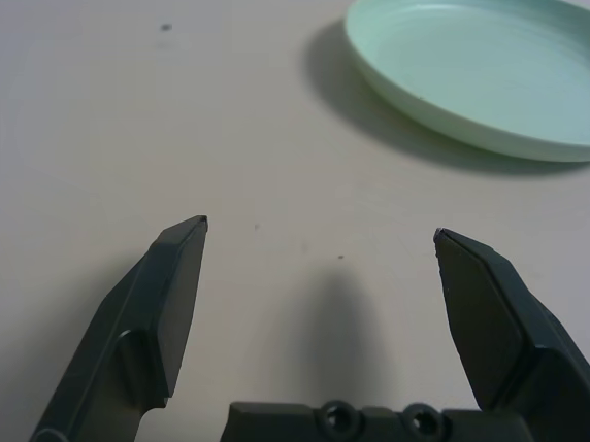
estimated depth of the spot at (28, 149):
19cm
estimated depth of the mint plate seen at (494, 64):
26cm
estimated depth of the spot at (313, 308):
15cm
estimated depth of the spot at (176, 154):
20cm
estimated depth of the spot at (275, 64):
25cm
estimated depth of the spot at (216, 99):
23cm
